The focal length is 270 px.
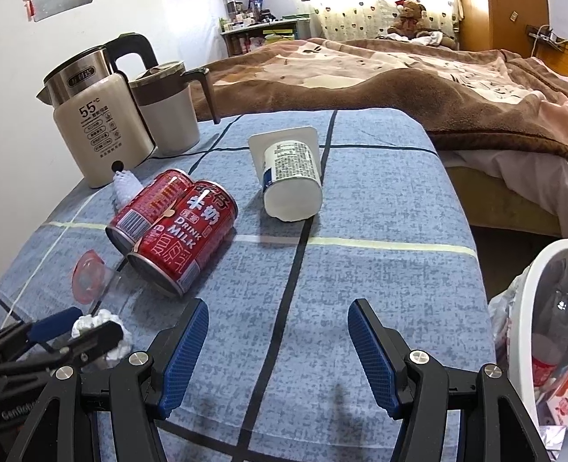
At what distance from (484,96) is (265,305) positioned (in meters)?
0.845

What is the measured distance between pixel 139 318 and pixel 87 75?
355 mm

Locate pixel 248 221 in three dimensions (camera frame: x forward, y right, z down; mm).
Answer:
(236, -31, -8)

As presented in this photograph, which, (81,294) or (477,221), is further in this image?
(477,221)

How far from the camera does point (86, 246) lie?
253 mm

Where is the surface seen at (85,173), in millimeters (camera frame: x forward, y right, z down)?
(355, -327, -98)

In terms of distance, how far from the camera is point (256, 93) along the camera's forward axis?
0.594m

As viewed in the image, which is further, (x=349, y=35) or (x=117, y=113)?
(x=349, y=35)

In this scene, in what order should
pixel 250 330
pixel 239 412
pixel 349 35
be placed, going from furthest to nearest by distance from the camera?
pixel 349 35 > pixel 250 330 > pixel 239 412

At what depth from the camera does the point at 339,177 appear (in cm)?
26.1

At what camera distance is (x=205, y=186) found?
20.4 centimetres

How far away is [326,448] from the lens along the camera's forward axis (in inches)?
4.09

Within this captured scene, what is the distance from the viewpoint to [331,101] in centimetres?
50.8

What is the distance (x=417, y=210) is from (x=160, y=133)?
35.5 cm

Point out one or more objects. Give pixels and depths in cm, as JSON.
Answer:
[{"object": "brown blanket", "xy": [410, 72], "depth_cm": 47.5}]

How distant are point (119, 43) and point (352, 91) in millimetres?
460

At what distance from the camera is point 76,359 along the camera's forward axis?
0.359ft

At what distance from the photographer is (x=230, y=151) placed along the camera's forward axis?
34.1 cm
